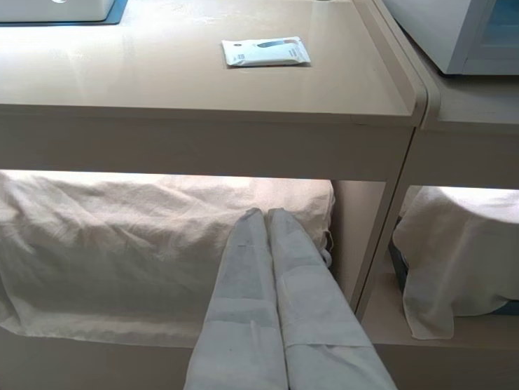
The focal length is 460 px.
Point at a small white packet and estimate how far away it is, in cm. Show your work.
Pixel: (281, 50)
Edges: (225, 54), (305, 50)
Size in the image = √((305 - 225)² + (54 - 50)²) = 80 px
Actual size ≈ 12.0 cm
Distance = focal length × actual size / size in the image = 460 × 12.0 / 80 = 69.0 cm
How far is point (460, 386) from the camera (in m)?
1.01
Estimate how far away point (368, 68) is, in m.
0.65
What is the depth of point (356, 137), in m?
0.58
